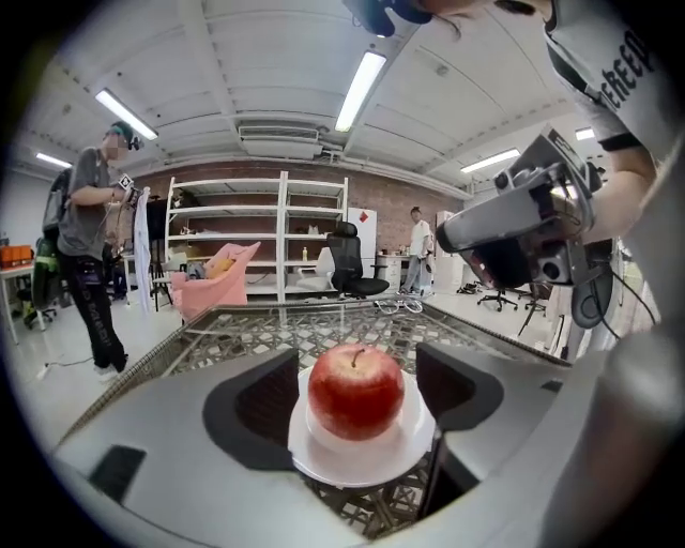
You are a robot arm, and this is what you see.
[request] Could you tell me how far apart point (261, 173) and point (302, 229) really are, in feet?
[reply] ~4.3 feet
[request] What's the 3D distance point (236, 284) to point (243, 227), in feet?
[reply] ~5.8 feet
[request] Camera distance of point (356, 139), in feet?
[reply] ~7.5 feet
